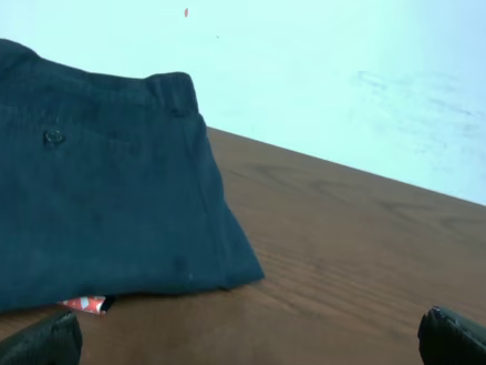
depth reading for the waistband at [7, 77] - 12.2 inches
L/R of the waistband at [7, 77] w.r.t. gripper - left
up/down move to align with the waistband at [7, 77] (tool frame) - 1.3 inches up
